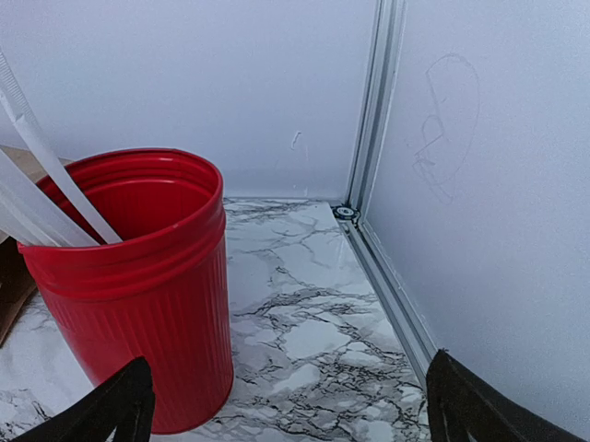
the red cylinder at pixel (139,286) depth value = 11 centimetres
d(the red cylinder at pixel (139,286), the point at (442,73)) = 35 centimetres
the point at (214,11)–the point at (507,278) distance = 46 centimetres
